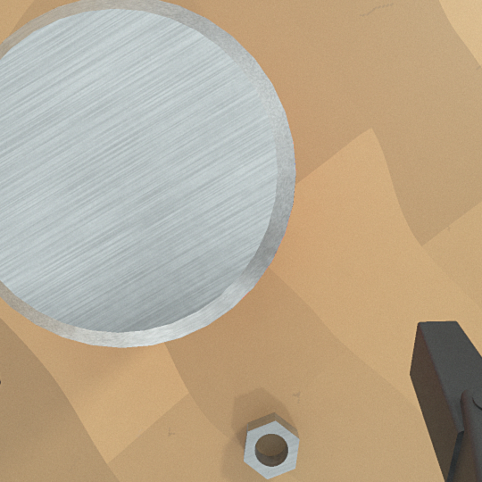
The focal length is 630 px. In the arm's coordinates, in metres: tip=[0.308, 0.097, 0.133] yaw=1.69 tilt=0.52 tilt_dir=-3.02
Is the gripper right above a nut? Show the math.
Nut: pixel (275, 461)
Spot straight below the gripper: (223, 285)
Offset right in the picture ≈ 0.017 m
Offset up in the picture ≈ -0.066 m
Picture right, in the arm's axes = (cos(yaw), sin(yaw)) = (cos(1.69), sin(1.69)) = (-0.119, 0.993)
Picture up, in the arm's axes = (-sin(yaw), cos(yaw)) = (-0.993, -0.119)
Move = offset right × picture right + offset up × picture up = 0.017 × (-0.119, 0.993) + (-0.066) × (-0.993, -0.119) = (0.064, 0.025) m
Goal = tip + move = (0.308, 0.097) + (0.064, 0.025) = (0.372, 0.122) m
Length of the move = √(0.064² + 0.025²) = 0.069 m
Lined up (within 0.02 m)? 0.069 ≥ 0.02, so no
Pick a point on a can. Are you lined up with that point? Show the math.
Can: pixel (120, 171)
Spot straight below the gripper: (223, 285)
Offset right in the picture ≈ -0.016 m
Offset up in the picture ≈ 0.037 m
Picture right, in the arm's axes = (cos(yaw), sin(yaw)) = (cos(1.69), sin(1.69)) = (-0.119, 0.993)
Picture up, in the arm's axes = (-sin(yaw), cos(yaw)) = (-0.993, -0.119)
Move = offset right × picture right + offset up × picture up = -0.016 × (-0.119, 0.993) + 0.037 × (-0.993, -0.119) = (-0.035, -0.020) m
Goal = tip + move = (0.308, 0.097) + (-0.035, -0.020) = (0.273, 0.077) m
Length of the move = √((-0.035)² + (-0.020)²) = 0.040 m
Lined up (within 0.02 m)? 0.040 ≥ 0.02, so no
